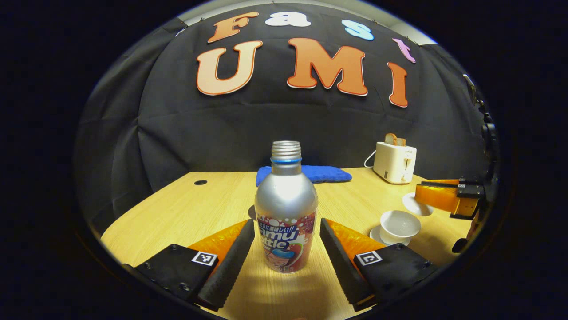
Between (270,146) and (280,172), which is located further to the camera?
(270,146)

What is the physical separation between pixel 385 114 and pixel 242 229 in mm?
751

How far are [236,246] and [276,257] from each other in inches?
2.06

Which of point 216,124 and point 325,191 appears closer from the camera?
point 325,191

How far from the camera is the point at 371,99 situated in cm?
48.9

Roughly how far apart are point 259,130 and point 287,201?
1.483ft

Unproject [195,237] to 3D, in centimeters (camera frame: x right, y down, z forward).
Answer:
(-15.5, 15.0, 18.2)

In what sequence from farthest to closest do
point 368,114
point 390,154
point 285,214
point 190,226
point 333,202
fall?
point 368,114
point 390,154
point 333,202
point 190,226
point 285,214

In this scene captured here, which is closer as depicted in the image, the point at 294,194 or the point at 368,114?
the point at 294,194

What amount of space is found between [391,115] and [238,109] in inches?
27.58

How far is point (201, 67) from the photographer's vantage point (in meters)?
0.37

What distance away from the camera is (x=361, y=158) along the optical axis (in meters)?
0.61

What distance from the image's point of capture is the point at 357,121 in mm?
531

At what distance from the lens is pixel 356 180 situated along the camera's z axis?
0.47 metres

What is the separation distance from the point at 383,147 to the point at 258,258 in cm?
60.0

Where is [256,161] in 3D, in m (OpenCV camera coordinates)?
(-0.108, -0.003, 0.561)

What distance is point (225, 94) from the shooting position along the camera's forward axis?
435mm

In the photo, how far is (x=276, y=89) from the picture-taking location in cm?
45.2

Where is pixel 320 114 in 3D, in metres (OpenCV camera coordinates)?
(0.139, -0.207, 0.503)

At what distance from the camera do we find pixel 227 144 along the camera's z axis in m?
0.52

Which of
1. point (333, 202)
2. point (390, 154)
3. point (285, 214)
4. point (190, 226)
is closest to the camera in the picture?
point (285, 214)

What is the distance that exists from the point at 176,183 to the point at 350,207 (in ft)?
1.83

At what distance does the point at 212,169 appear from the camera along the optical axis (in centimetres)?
54.7
